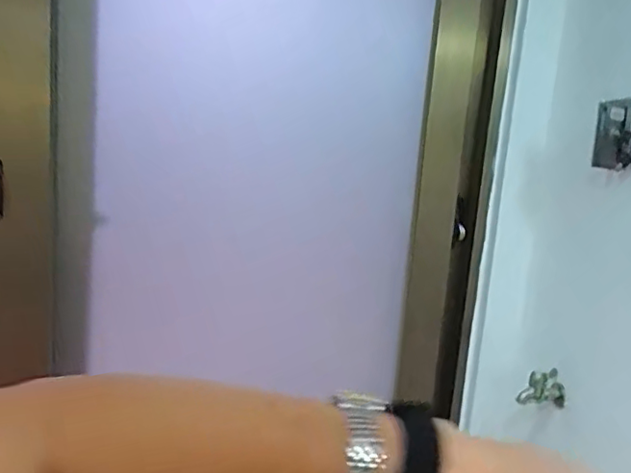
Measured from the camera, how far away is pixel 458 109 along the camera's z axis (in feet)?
4.532

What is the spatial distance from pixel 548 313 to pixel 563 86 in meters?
0.553

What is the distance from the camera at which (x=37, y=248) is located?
1501 mm

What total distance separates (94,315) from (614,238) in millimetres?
1289

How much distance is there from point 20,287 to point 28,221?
0.181 m

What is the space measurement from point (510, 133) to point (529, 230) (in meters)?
0.246

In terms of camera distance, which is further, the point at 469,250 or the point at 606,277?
the point at 469,250

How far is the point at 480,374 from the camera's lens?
1.488 meters

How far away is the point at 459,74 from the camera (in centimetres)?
134.0

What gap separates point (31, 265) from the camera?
5.078 feet

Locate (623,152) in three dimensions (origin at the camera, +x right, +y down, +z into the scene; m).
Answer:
(0.568, -0.155, 1.060)

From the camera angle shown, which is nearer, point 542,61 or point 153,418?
point 153,418

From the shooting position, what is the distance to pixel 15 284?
5.140 feet

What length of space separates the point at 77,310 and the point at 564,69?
4.539ft

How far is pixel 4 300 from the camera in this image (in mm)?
1584

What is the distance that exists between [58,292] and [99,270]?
21.1 centimetres

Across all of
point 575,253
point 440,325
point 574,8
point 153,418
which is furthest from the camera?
point 440,325

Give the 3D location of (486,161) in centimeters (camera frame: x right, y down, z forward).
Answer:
(41.7, -18.4, 141.8)

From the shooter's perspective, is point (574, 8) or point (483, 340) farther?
point (483, 340)

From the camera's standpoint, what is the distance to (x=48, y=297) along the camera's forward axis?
1.601 metres

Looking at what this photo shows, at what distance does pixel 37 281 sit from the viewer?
5.247ft

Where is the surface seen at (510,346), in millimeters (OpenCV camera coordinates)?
(500, 282, 1487)

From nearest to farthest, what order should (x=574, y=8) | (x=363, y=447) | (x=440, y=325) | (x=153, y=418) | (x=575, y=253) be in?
(x=363, y=447) < (x=153, y=418) < (x=574, y=8) < (x=575, y=253) < (x=440, y=325)
